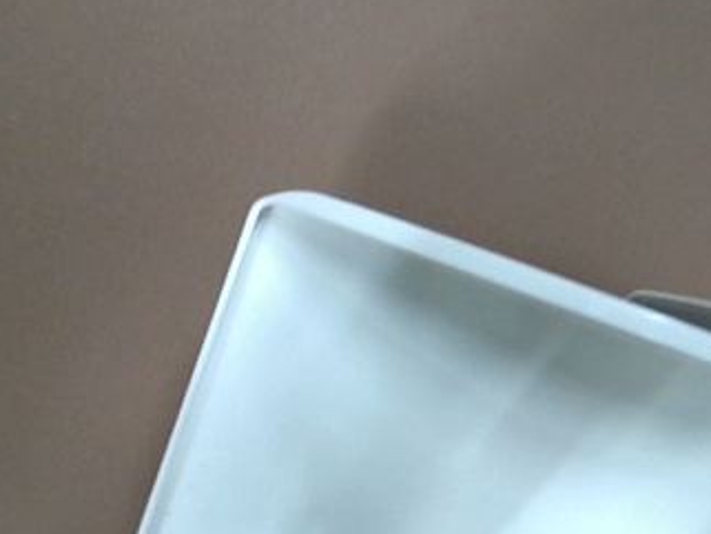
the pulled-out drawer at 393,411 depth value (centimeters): 26.3
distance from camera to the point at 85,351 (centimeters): 26.0
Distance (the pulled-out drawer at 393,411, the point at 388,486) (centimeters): 2.4
